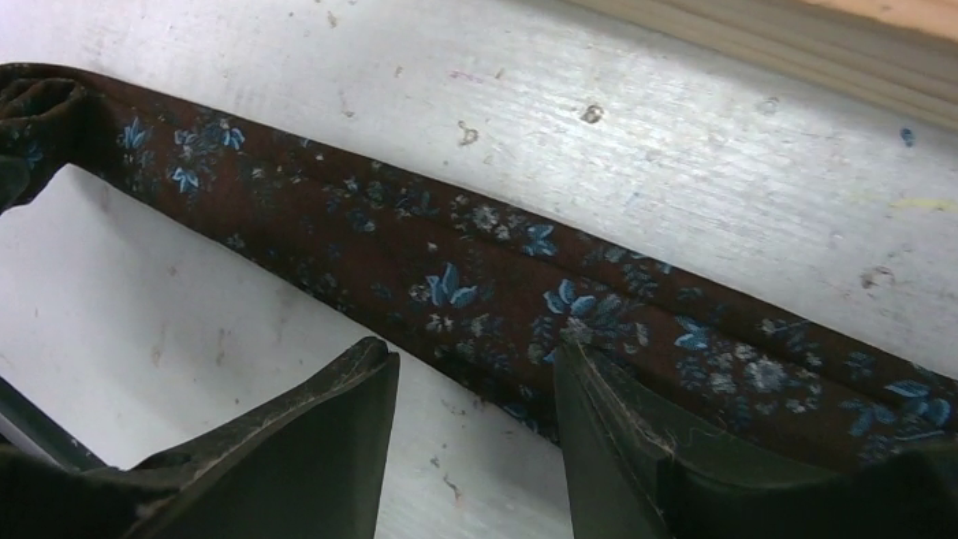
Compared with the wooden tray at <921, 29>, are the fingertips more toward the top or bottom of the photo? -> bottom
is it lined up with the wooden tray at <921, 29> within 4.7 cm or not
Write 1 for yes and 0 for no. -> 0
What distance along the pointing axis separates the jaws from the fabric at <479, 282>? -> 2.3 cm
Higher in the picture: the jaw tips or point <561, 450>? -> the jaw tips
